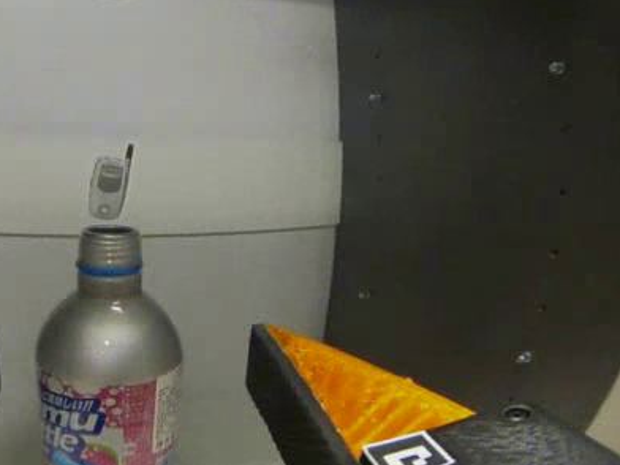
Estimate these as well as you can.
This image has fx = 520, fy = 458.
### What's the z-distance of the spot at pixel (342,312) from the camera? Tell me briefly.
Looks like 38.4 cm.

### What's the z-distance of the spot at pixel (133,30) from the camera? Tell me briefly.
Looks like 29.3 cm.

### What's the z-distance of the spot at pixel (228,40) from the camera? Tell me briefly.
Looks like 32.4 cm.

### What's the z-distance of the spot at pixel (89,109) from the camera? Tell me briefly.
Looks like 28.8 cm.

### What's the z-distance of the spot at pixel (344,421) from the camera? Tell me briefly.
Looks like 11.3 cm.

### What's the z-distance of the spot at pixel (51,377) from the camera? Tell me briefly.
Looks like 17.0 cm.

